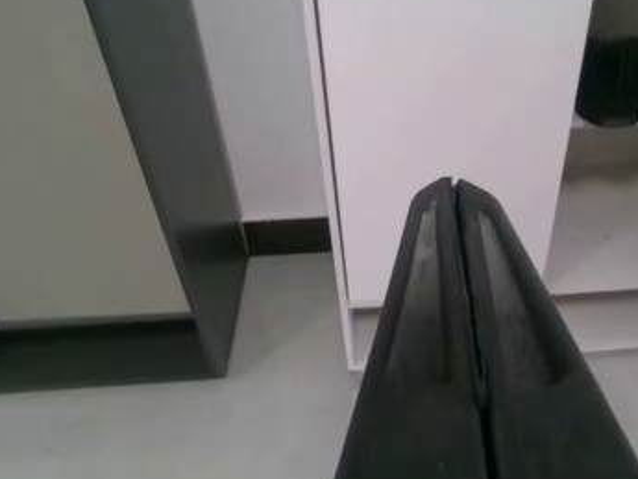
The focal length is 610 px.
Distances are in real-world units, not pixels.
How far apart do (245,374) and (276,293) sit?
149 mm

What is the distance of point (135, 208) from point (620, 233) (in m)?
0.63

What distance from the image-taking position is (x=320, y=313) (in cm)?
93.1

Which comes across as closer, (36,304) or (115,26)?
(115,26)

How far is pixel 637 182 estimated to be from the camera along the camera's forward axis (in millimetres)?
869

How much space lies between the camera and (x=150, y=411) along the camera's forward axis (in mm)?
842

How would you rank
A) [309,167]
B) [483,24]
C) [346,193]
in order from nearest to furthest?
[483,24] < [346,193] < [309,167]

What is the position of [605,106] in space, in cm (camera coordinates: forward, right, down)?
(64.2, 32.8, -15.2)

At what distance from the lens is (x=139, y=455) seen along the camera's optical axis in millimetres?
800

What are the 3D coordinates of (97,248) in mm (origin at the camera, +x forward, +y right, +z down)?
(714, -243, 10)

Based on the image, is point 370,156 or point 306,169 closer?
point 370,156

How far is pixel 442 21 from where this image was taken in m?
0.52

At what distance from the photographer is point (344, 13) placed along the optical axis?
0.52 meters

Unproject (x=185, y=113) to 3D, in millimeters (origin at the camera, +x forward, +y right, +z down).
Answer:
(767, -159, -155)

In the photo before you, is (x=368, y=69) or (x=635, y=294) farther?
(x=635, y=294)

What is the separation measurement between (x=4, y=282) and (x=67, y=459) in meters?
0.24

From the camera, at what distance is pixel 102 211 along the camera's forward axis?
68.0cm

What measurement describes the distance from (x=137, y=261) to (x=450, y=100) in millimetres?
400

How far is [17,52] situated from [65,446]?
0.50 meters

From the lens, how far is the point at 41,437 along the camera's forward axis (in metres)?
0.84

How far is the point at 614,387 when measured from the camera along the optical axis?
77.2 centimetres

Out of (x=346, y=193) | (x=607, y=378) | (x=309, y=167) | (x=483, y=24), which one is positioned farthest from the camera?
(x=309, y=167)

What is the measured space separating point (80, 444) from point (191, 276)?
27.5 cm
